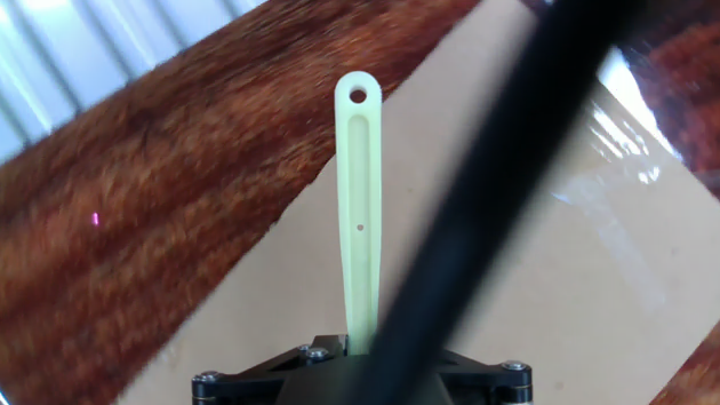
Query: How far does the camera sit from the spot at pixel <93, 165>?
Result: about 13.6in
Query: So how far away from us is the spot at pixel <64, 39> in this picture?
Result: about 13.6in
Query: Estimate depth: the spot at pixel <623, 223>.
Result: about 14.6in
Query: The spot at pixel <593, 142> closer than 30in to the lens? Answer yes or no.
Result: yes
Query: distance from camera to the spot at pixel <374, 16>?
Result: about 14.3in
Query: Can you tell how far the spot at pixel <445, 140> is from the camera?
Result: about 14.2in
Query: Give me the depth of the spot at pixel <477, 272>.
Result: about 14.2in
